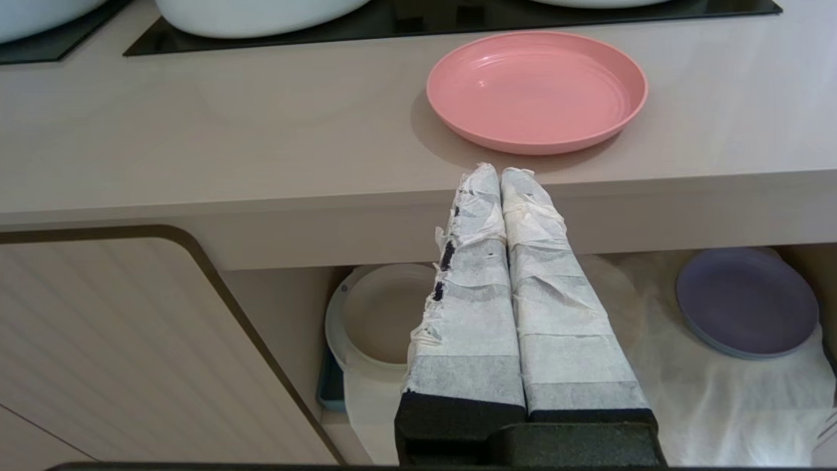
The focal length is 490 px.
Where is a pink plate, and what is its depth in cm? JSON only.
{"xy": [535, 90], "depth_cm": 47.9}
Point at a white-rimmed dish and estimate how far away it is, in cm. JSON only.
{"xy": [379, 314], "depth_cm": 80.6}
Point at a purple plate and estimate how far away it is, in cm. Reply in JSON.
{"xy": [747, 301], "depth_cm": 76.1}
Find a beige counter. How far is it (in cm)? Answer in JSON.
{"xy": [203, 133], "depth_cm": 47.3}
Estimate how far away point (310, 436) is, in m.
0.74
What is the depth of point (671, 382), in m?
0.71
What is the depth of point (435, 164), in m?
0.41
